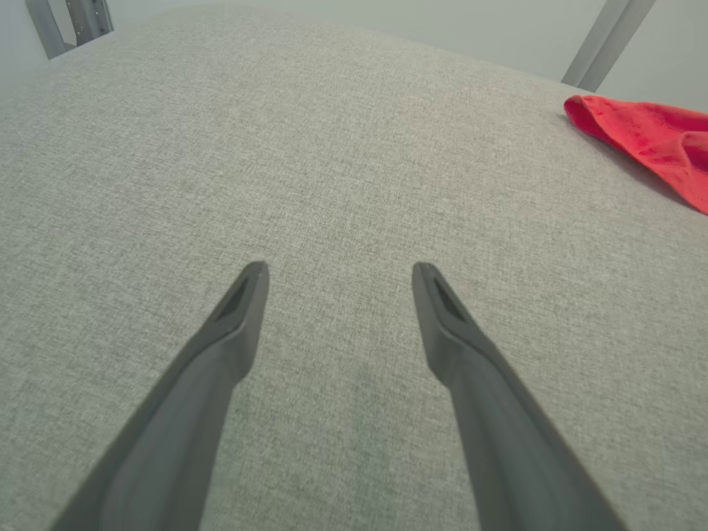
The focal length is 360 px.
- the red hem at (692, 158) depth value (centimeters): 24
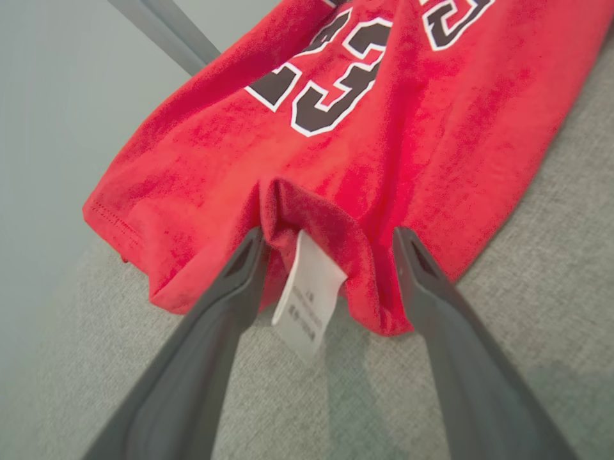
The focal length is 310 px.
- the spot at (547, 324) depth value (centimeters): 9
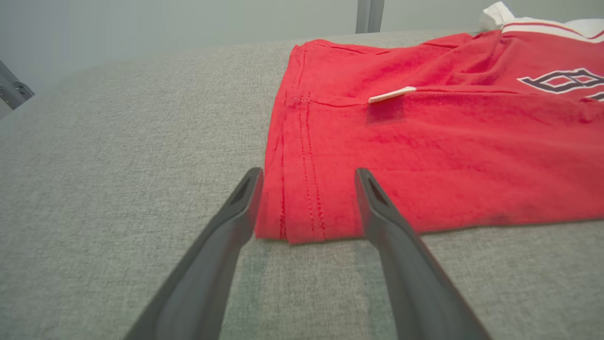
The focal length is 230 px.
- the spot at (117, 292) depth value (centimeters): 10
